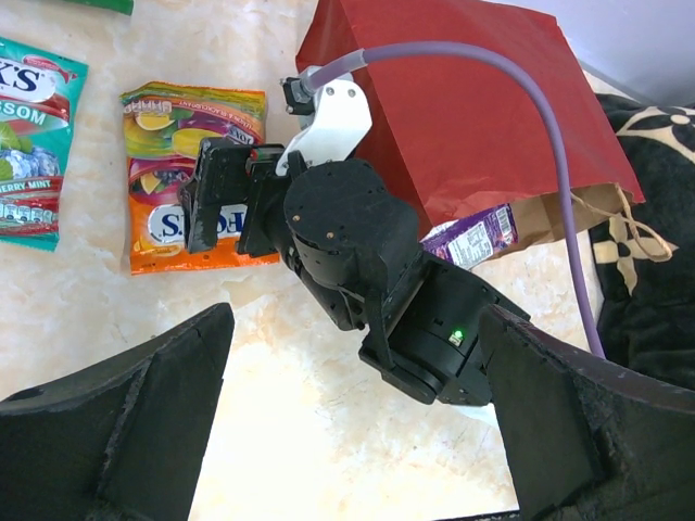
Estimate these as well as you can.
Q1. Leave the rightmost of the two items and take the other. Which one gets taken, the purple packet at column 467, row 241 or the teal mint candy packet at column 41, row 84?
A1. The teal mint candy packet

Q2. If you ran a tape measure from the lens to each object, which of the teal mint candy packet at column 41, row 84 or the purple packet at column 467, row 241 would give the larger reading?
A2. The purple packet

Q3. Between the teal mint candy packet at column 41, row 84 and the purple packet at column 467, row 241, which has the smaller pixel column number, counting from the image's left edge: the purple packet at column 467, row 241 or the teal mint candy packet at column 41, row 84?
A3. The teal mint candy packet

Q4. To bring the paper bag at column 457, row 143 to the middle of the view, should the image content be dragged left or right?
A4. Left

